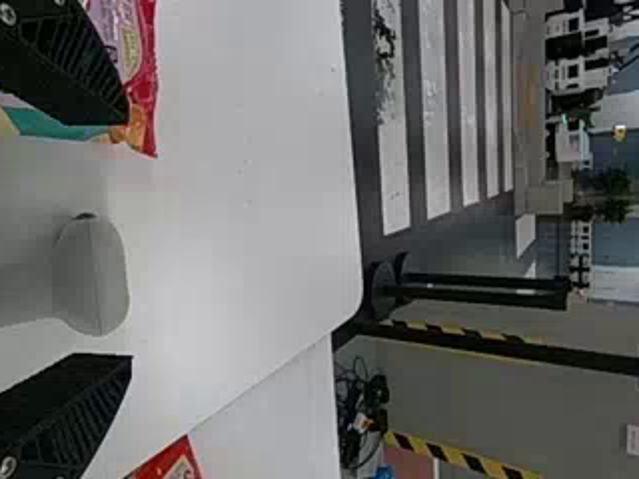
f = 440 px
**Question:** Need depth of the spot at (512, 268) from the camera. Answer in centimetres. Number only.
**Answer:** 600.5

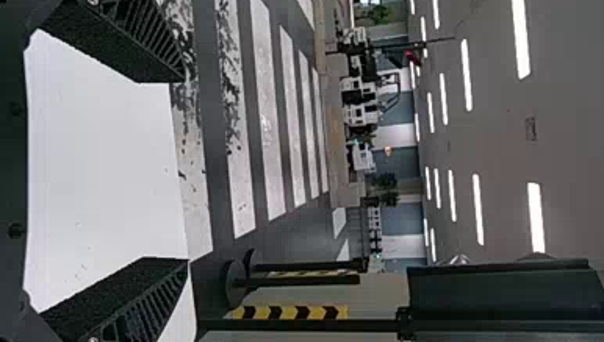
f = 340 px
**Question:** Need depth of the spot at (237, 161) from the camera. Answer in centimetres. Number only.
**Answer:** 265.3

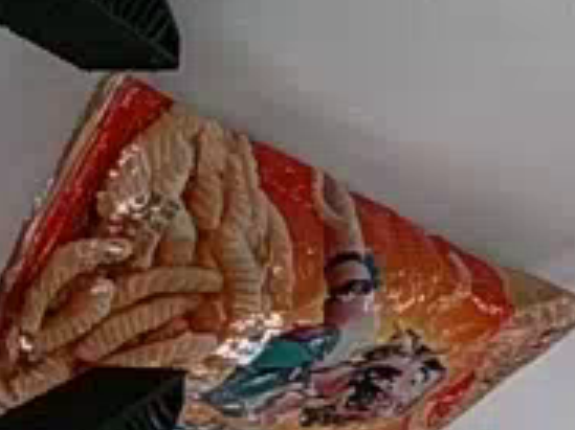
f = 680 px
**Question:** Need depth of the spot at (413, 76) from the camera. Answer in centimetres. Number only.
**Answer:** 21.8

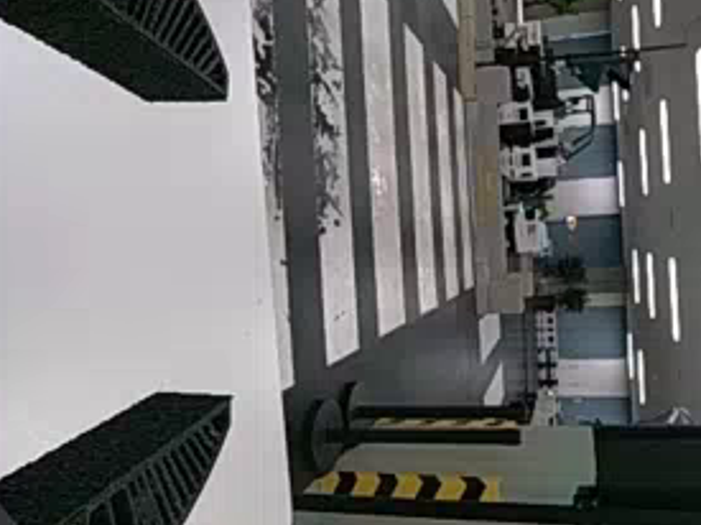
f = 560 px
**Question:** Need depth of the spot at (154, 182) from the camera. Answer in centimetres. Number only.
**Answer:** 55.6

